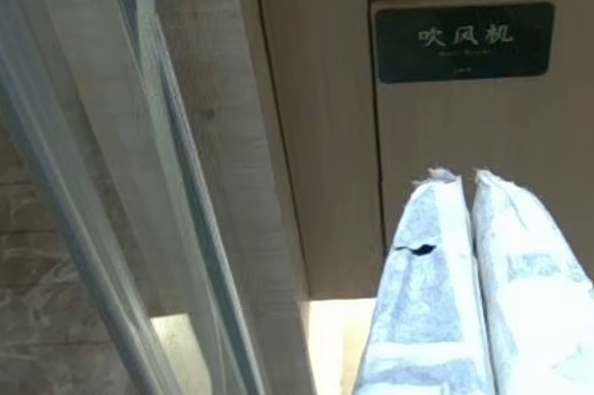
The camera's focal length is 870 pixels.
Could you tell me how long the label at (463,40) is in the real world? Somewhere around 0.101 meters.
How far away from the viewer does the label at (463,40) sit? Roughly 0.491 meters.
